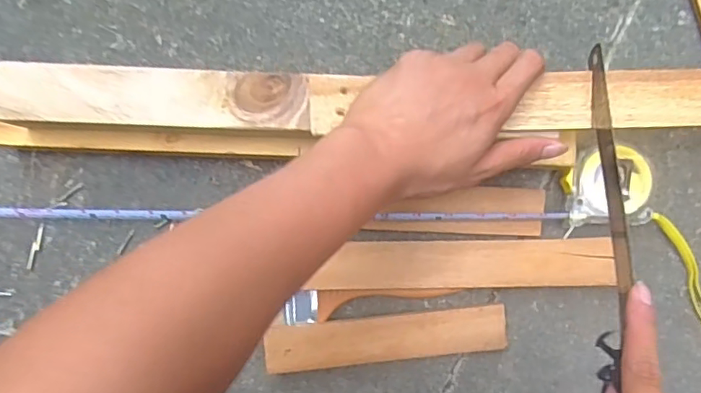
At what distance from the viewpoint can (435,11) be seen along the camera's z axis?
0.461 metres

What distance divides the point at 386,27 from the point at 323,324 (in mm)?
256

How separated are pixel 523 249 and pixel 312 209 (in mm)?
232

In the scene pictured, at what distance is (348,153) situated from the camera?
12.12 inches

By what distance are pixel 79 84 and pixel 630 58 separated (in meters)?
0.432

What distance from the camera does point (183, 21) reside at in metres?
0.481

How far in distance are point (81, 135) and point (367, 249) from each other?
0.239m

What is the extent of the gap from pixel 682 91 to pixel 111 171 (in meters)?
0.450

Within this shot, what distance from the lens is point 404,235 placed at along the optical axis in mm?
448

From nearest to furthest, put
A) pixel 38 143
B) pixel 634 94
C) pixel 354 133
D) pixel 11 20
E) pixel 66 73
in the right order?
1. pixel 354 133
2. pixel 634 94
3. pixel 66 73
4. pixel 38 143
5. pixel 11 20

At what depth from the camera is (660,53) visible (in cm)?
44.1

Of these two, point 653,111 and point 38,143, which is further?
point 38,143

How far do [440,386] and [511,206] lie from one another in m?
0.164

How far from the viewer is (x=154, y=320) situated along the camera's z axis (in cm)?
18.0

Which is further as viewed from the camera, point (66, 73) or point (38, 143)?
point (38, 143)

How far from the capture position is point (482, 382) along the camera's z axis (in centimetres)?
43.2

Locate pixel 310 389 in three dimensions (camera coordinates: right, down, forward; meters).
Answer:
(-0.033, 0.165, 0.444)

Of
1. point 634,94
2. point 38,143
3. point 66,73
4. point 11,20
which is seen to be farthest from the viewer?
point 11,20

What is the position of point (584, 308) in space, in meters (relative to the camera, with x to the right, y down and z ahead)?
(0.202, 0.096, 0.427)

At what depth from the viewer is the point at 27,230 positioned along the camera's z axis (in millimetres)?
473

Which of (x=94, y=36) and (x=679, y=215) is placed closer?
(x=679, y=215)

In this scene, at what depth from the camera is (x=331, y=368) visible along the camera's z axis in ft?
1.426

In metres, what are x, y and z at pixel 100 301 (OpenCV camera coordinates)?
(-0.081, 0.036, 0.183)
